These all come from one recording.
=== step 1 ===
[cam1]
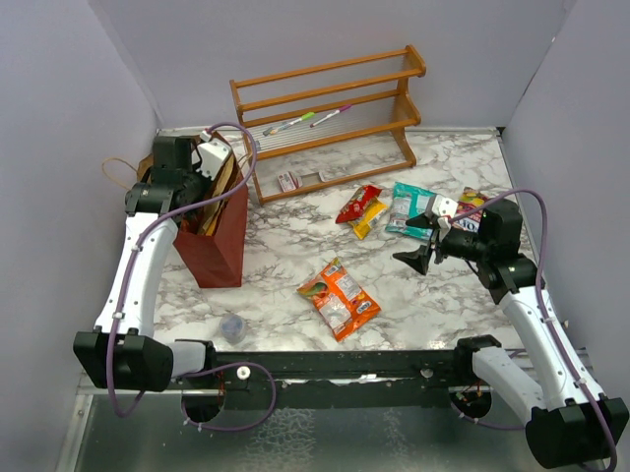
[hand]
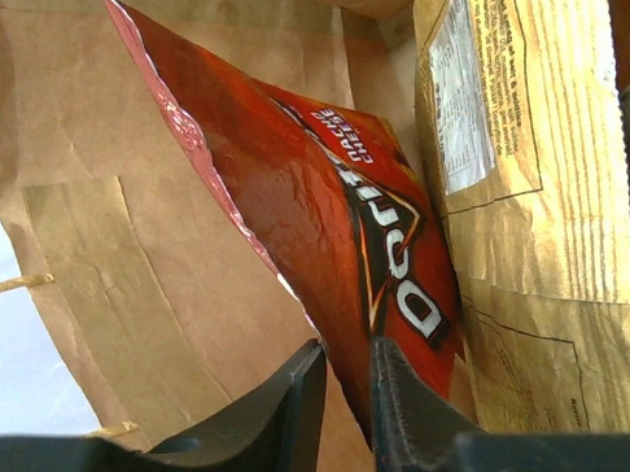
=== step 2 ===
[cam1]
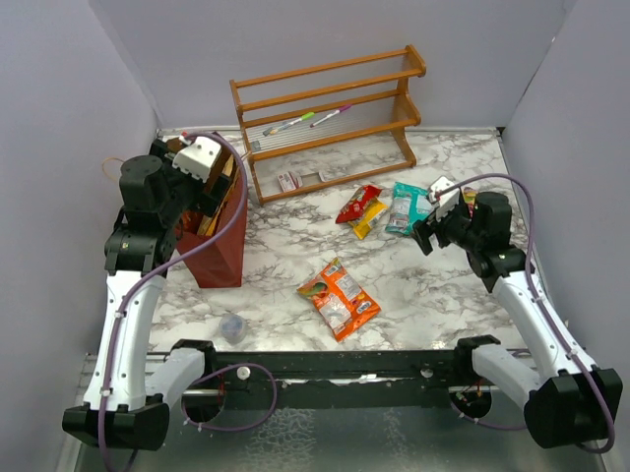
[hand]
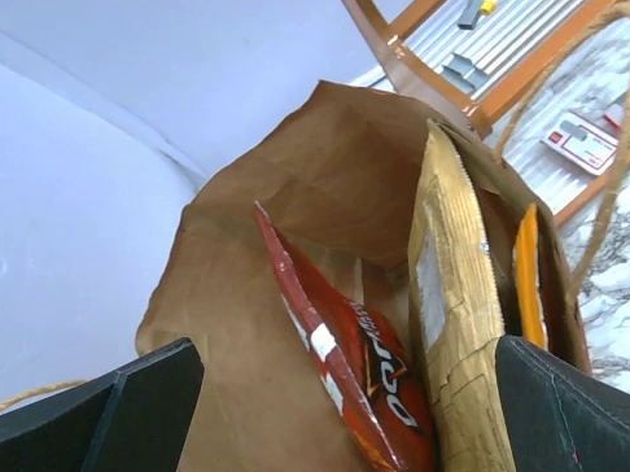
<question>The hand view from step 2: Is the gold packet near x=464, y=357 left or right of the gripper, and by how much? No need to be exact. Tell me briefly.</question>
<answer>5 centimeters to the right.</answer>
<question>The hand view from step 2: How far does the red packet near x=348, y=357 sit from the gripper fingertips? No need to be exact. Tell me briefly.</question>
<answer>Something like 11 centimeters.</answer>
